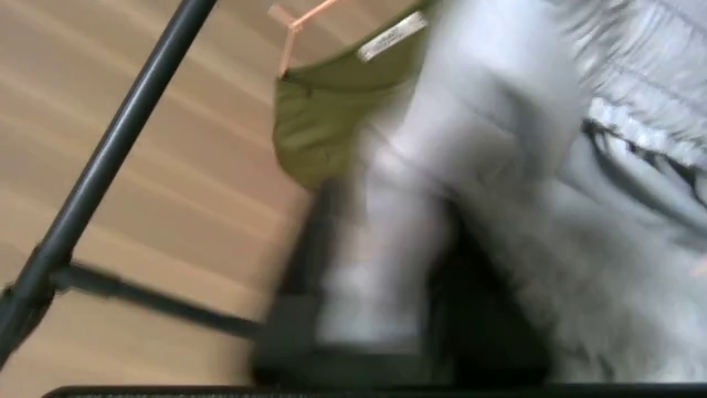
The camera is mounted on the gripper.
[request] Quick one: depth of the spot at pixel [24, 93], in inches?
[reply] 19.8 inches, roughly.
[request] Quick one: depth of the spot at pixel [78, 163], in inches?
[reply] 21.4 inches, roughly.
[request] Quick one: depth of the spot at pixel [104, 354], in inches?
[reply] 24.5 inches, roughly.
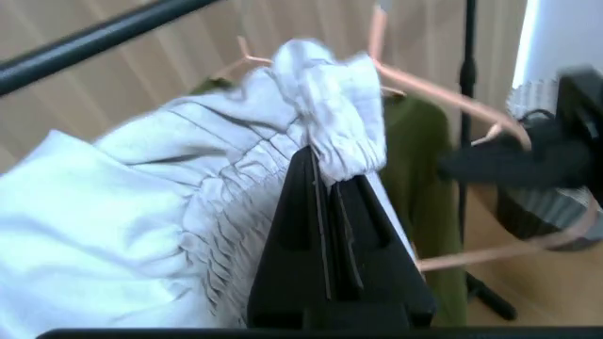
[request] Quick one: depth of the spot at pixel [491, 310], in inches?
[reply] 39.6 inches, roughly.
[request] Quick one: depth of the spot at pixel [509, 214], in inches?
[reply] 39.1 inches, roughly.
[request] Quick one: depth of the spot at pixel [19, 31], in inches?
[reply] 18.2 inches, roughly.
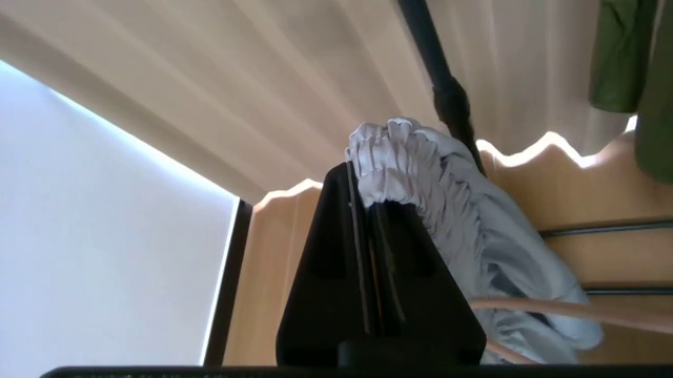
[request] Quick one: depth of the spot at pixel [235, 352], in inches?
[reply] 56.0 inches, roughly.
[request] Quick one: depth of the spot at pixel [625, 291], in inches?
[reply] 34.0 inches, roughly.
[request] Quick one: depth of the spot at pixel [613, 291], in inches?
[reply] 34.5 inches, roughly.
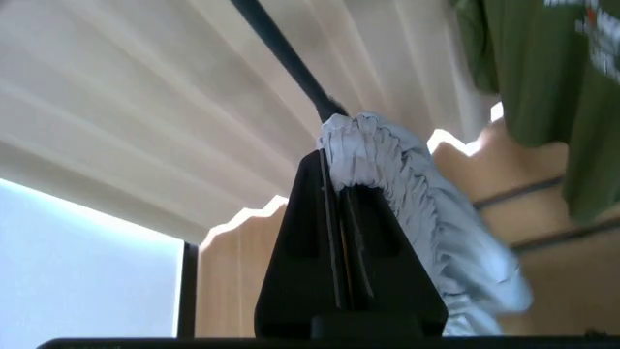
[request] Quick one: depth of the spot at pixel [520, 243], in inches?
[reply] 38.2 inches, roughly.
